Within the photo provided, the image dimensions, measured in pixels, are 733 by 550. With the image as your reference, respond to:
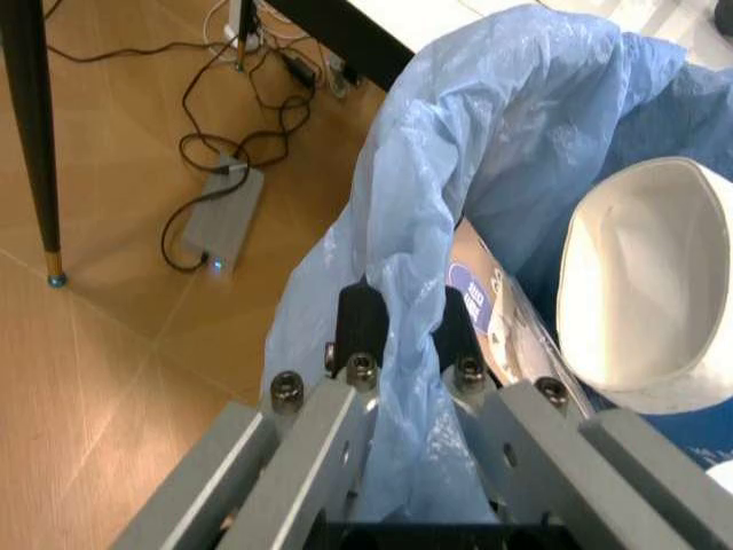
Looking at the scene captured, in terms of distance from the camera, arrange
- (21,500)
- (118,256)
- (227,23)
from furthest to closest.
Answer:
1. (227,23)
2. (118,256)
3. (21,500)

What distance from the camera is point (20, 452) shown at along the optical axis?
0.70m

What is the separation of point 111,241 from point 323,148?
669 millimetres

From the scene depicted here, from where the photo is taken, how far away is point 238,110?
1.22 meters

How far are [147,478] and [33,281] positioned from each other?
1.369 feet

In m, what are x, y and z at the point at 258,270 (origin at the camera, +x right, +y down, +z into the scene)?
(-0.292, -0.010, 1.022)

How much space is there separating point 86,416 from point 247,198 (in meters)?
0.54

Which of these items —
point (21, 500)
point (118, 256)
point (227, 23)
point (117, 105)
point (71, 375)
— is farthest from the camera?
point (227, 23)

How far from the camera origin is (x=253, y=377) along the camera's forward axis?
90.7 cm

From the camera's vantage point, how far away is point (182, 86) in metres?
1.17

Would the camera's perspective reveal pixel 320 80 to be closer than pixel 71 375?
No

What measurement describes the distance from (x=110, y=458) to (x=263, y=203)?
24.04 inches

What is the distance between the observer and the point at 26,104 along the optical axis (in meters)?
0.55

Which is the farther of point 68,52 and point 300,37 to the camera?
point 300,37

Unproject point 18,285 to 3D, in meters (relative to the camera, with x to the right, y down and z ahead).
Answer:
(-0.748, 0.016, 0.800)

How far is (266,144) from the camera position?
1.20 meters

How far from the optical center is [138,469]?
755mm

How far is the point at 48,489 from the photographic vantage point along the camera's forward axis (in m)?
0.69

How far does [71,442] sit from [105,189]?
47.7 cm

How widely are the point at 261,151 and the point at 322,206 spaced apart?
0.764ft

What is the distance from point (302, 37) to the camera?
1.45m

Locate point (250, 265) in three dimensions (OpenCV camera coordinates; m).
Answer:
(-0.314, -0.022, 1.021)

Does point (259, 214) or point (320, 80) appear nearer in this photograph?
point (259, 214)
